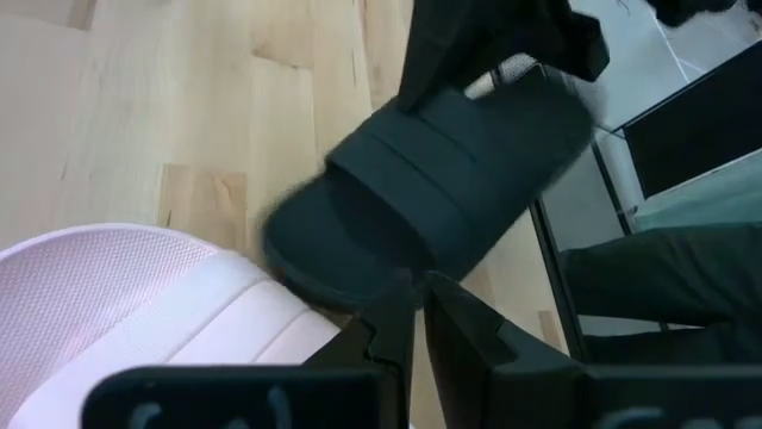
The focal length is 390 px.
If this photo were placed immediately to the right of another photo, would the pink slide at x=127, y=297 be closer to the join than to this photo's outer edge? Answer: Yes
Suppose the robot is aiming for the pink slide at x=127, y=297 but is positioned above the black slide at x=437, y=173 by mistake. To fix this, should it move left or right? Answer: Left
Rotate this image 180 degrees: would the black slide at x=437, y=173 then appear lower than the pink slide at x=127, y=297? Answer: Yes
